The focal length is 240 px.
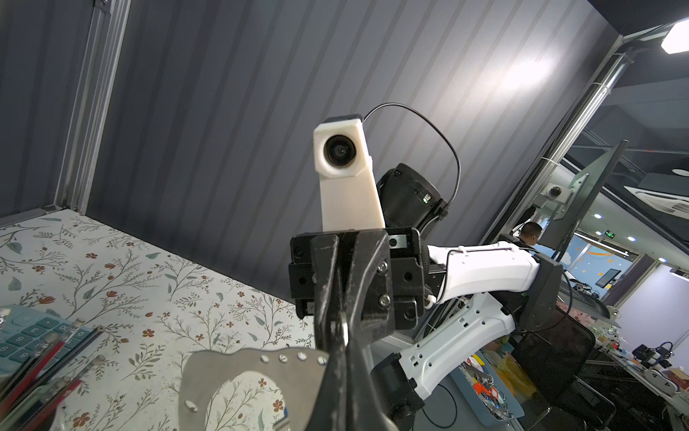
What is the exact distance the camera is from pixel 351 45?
1.770ft

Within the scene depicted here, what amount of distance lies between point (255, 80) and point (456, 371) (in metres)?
0.90

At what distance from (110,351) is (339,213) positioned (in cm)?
43.5

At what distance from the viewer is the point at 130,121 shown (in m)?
0.56

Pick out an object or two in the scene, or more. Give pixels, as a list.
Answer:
- calculator (22,332)

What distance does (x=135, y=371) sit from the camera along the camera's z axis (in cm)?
35.7

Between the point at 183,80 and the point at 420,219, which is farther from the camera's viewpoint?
the point at 183,80

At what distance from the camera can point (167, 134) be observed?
56.6 centimetres

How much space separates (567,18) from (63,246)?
1.17 meters

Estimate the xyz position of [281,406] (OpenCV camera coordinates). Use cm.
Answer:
(-11.0, 31.0, 41.9)

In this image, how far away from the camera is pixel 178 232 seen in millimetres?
638

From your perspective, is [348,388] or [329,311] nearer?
[348,388]

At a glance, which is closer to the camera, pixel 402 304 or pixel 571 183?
pixel 402 304

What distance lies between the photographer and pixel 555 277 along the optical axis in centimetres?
35.5

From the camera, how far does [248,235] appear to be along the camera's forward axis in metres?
0.65

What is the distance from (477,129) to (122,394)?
0.82 m

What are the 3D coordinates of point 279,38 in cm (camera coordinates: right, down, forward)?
(-14.3, -36.0, 52.6)

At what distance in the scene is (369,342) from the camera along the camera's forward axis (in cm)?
13.9
